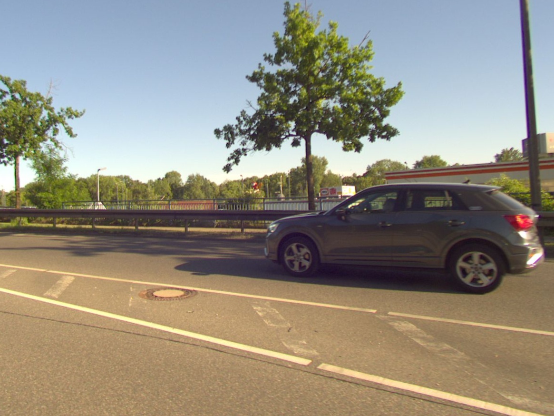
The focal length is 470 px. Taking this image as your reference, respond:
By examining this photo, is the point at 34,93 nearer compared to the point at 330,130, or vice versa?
the point at 330,130

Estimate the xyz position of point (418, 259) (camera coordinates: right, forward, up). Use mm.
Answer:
(2007, 7324, -713)

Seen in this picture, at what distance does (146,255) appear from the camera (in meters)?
10.5

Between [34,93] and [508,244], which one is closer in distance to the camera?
[508,244]

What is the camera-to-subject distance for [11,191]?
60.9ft

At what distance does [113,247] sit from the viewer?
39.0 ft

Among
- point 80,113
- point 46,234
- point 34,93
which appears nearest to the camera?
point 46,234

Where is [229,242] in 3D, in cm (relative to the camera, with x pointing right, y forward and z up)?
(-129, 1283, -91)

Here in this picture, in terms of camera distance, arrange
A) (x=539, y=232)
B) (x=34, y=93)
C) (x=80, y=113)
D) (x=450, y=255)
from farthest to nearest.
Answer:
1. (x=80, y=113)
2. (x=34, y=93)
3. (x=450, y=255)
4. (x=539, y=232)

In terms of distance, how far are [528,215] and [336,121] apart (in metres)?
7.35

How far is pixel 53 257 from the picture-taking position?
33.3 ft

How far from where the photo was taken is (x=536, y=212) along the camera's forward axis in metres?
6.83

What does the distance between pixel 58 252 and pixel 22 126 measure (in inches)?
383

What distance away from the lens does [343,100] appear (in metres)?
13.5

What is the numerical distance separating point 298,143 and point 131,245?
5.51 m

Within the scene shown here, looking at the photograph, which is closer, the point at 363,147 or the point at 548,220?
the point at 548,220

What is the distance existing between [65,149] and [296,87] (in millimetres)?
12703

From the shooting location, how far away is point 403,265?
24.6 feet

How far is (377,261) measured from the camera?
7.51 m

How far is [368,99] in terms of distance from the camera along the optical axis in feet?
40.5

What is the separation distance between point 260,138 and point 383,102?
363cm

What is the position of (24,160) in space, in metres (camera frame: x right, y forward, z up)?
(-12.31, 21.61, 2.21)

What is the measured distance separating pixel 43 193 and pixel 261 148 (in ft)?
47.0
